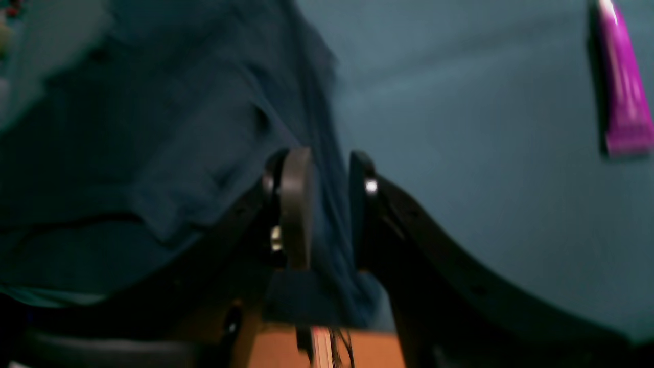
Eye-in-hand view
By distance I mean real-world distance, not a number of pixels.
**Question:** Please determine how far apart pixel (421, 190) and pixel (293, 204) are. Roughly is fine.
**Answer:** Just about 0.12 metres.

**Question:** Is the camera closer to pixel (649, 246) than to pixel (397, 201)? (Y/N)
**Answer:** N

**Question:** is pixel (569, 189) further away than 0.3 metres from cam
(Y/N)
**Answer:** N

**Question:** Pixel (94, 35) is how far from pixel (569, 189)? Roughly is fine.
**Answer:** Roughly 0.52 metres.

